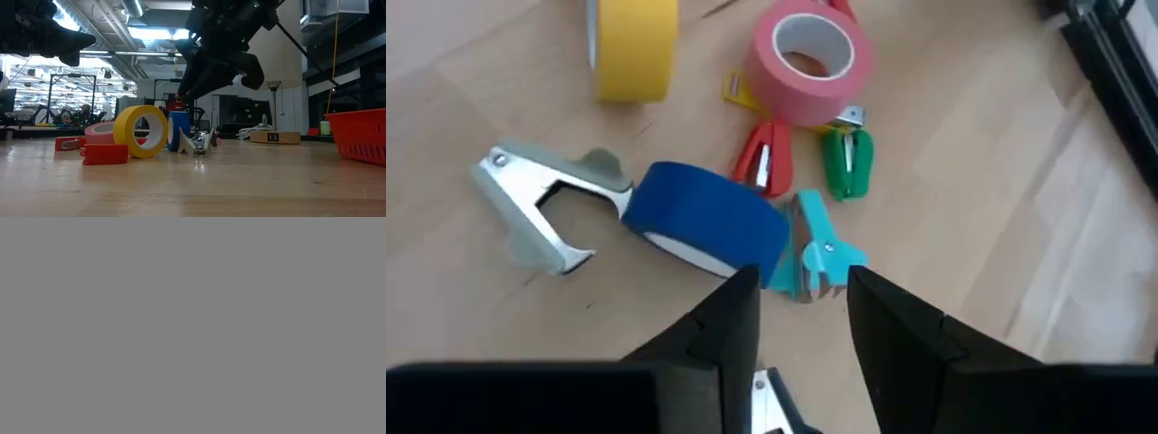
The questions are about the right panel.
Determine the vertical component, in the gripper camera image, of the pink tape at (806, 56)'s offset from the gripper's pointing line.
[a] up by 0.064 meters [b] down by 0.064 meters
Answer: a
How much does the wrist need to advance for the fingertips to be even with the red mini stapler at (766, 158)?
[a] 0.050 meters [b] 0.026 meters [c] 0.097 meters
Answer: c
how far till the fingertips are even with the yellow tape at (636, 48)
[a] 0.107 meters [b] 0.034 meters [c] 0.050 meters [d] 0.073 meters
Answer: c
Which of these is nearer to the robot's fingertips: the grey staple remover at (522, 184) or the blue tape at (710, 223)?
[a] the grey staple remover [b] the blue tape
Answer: b
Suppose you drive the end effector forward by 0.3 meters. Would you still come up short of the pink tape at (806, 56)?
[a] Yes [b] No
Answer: b
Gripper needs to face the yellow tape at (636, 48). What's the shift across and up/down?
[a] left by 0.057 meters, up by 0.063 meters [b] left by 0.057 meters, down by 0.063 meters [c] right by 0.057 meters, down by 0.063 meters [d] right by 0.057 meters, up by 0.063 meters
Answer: a
